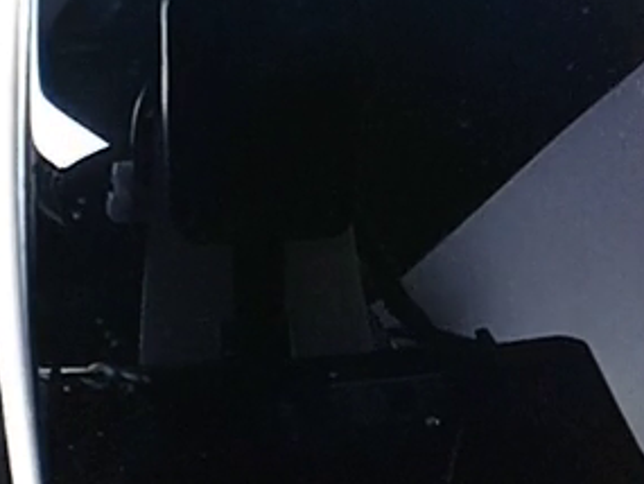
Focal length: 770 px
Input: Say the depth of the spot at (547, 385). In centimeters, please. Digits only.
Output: 7.7
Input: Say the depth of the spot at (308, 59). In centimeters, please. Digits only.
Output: 6.8
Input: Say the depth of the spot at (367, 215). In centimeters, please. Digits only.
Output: 7.3
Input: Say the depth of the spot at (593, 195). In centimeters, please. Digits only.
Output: 7.3
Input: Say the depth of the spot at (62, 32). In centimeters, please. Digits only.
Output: 6.3
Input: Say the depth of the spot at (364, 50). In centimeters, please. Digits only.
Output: 6.8
